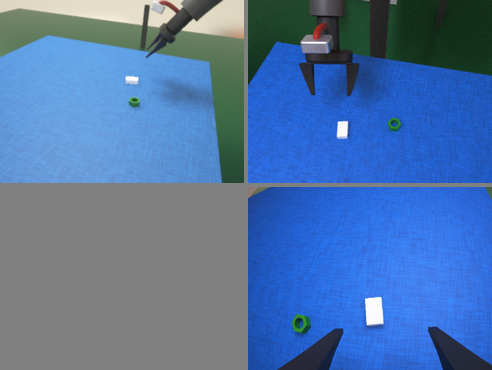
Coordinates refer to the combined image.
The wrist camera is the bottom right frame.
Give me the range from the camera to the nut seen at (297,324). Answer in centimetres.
25.6 centimetres.

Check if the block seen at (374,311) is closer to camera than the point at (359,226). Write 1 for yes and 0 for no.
1

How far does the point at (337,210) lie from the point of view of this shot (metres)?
Roughly 0.387 metres from the viewpoint.

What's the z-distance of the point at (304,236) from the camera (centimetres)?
36.5 centimetres or so.

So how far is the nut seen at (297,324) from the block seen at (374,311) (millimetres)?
That's roughly 153 millimetres.

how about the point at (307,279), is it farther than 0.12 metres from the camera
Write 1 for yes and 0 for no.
1

